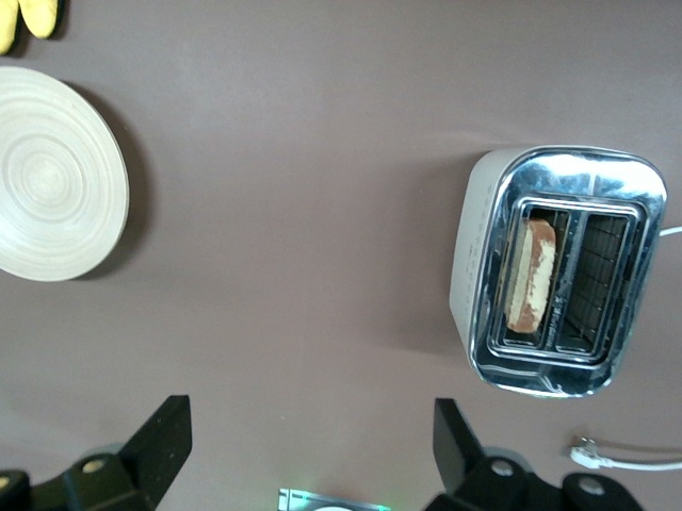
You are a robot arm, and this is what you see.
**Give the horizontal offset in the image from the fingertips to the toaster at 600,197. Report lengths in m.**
0.243 m to the right

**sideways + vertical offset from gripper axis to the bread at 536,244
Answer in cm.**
17.9 cm to the right / 4.9 cm up

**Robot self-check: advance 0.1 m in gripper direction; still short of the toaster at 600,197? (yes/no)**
yes

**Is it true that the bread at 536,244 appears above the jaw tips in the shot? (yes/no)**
yes

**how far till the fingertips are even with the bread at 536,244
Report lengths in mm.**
196 mm

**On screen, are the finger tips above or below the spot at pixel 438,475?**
above

